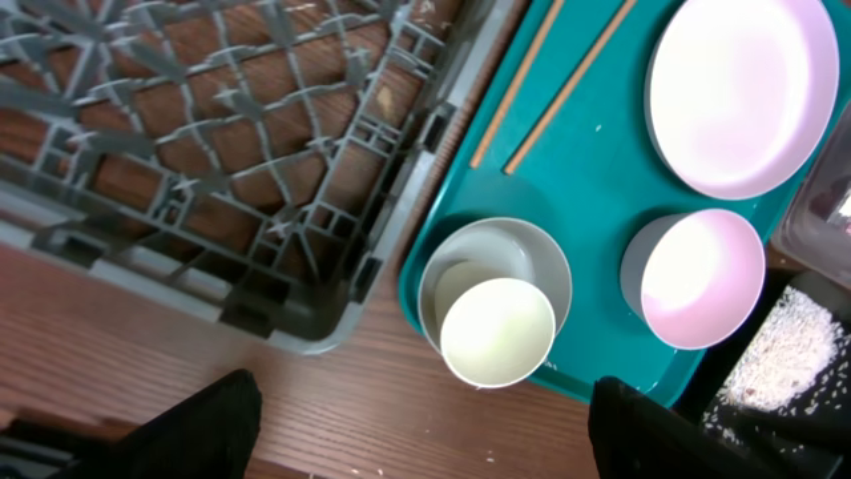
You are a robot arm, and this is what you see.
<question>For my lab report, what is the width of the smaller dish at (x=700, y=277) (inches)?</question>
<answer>Approximately 4.5 in.</answer>
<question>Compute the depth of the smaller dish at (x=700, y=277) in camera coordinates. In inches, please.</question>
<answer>Roughly 15.5 in from the viewpoint.</answer>
